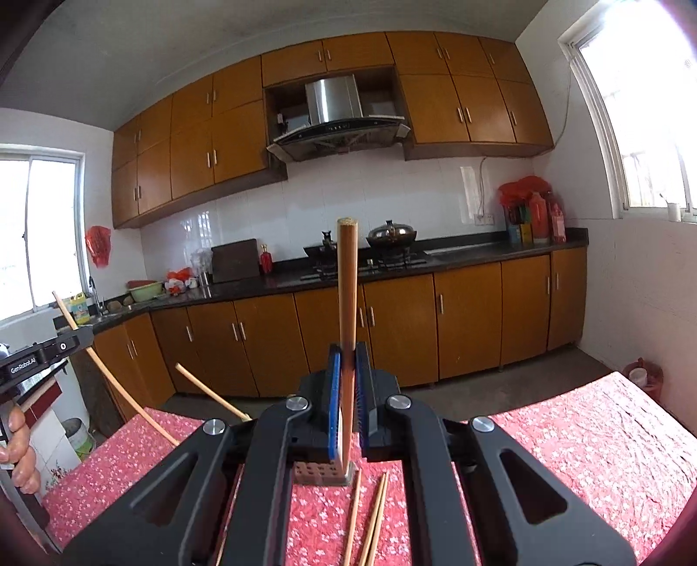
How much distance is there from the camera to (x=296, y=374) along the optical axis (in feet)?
4.905

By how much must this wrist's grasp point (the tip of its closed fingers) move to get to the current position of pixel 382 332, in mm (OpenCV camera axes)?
(185, 230, 1284)

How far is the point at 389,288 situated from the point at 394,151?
1054 mm

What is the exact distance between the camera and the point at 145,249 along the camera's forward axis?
79.95 inches

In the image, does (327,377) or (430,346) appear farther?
(430,346)

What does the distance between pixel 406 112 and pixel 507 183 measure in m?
0.960

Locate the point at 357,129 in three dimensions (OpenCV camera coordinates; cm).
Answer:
(5.7, -87.4, 136.3)

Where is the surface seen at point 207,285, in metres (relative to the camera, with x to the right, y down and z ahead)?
(-1.096, 0.023, 1.898)

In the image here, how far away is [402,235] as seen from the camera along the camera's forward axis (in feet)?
4.857

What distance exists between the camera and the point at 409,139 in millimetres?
1506

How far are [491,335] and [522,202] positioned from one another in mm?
967

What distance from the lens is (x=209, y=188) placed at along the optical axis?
155.9cm

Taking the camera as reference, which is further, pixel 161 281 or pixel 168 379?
pixel 161 281

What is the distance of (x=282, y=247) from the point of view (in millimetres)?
1918

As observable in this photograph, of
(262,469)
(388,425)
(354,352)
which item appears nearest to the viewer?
(262,469)

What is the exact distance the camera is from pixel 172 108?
142.3 centimetres

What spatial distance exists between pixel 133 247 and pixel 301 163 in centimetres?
174.7

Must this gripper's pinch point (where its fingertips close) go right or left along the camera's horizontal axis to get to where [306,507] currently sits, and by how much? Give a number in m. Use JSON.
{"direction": "left", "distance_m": 0.059}

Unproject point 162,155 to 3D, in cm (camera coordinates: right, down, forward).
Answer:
(-139.5, -96.0, 149.7)

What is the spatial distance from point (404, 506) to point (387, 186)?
182.7cm

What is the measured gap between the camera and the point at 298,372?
1.491m

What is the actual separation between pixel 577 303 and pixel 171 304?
2.666 m

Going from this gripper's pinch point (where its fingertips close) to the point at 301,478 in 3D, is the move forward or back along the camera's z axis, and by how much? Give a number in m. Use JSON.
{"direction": "forward", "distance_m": 0.193}

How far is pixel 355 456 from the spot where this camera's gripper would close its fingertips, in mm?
352

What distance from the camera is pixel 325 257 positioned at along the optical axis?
1547mm

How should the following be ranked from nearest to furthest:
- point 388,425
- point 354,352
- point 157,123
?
1. point 388,425
2. point 354,352
3. point 157,123

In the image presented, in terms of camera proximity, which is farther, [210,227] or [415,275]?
[210,227]
